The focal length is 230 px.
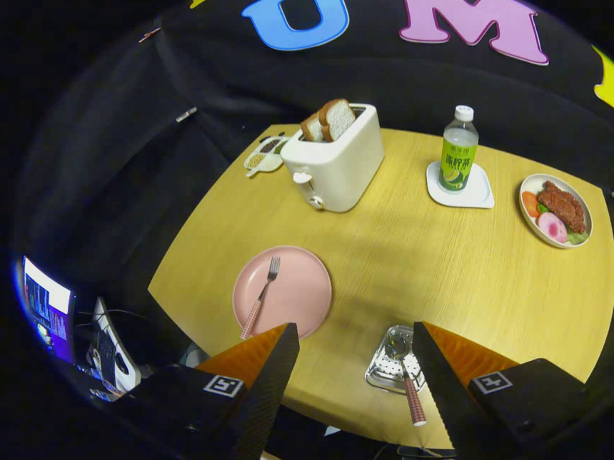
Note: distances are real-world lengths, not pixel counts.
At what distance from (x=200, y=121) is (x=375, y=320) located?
3.749 ft

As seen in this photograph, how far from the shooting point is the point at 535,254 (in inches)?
10.64

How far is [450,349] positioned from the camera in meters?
0.087

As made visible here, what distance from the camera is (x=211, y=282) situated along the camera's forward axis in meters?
0.493

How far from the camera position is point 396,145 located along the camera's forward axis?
0.548m

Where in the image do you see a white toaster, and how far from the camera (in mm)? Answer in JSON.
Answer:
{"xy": [341, 160], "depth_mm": 362}

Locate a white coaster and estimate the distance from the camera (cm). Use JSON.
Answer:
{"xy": [475, 195], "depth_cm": 37.5}

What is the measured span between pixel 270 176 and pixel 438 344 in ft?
2.059

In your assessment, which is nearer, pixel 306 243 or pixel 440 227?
pixel 440 227

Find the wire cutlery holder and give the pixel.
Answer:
(386, 373)

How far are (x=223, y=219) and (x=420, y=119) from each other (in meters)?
0.638

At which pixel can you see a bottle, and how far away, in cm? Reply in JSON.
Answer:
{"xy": [458, 150], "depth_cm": 30.0}

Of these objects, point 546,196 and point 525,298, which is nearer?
point 525,298

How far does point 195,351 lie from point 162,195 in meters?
1.121

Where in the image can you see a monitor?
(46,308)

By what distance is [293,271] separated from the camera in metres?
0.429

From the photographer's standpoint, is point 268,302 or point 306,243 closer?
point 268,302

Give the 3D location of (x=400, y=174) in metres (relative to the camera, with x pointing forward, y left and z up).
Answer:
(0.484, -0.206, 0.148)

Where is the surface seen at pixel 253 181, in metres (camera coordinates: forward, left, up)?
(0.666, 0.163, 0.162)

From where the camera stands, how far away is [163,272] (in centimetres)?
58.4

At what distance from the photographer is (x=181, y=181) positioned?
0.994 meters

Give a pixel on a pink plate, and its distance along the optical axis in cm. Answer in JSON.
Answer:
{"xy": [294, 294], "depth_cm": 40.2}

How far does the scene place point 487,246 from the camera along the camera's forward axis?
1.059 ft
